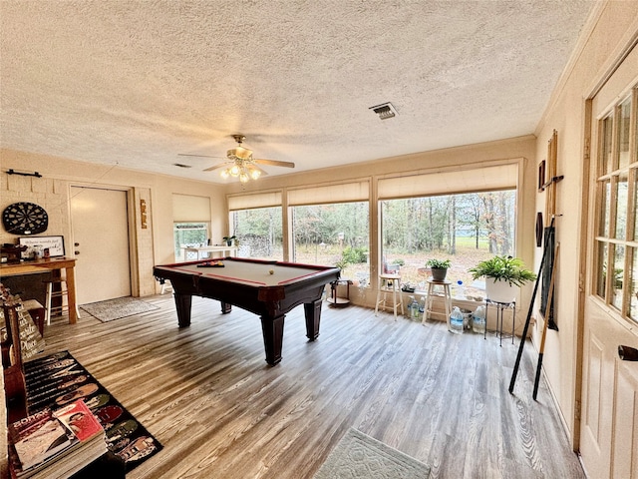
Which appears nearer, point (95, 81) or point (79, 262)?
point (95, 81)

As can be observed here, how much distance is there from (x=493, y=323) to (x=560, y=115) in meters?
2.56

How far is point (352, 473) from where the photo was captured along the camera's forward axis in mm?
1534

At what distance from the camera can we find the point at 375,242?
4.60 m

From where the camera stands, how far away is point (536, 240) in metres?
3.07

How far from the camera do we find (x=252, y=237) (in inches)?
260

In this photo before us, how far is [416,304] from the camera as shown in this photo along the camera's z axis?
4098mm

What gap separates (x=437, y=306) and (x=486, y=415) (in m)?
2.14

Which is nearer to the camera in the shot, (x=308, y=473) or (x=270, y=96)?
(x=308, y=473)

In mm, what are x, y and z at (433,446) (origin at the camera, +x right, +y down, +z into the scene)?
(719, 1303, 1716)

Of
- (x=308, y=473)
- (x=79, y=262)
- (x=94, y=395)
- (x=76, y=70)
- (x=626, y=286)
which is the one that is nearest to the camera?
(x=626, y=286)

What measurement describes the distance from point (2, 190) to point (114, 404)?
3.87 m

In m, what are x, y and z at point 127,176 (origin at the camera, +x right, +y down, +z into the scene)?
(-3.58, -1.18, 5.07)

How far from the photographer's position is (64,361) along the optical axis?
2.77 meters

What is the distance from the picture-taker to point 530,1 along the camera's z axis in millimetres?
1354

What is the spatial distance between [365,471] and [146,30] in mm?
2766

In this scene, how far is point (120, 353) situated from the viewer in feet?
9.70

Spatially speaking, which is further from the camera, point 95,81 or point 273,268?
point 273,268

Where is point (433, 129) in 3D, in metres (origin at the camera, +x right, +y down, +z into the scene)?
(1.30, -1.25, 3.10)

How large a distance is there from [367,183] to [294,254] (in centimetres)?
219

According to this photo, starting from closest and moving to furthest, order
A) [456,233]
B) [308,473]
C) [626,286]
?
[626,286], [308,473], [456,233]

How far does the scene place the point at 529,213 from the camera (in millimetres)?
3352

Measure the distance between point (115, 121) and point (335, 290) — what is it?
378 cm
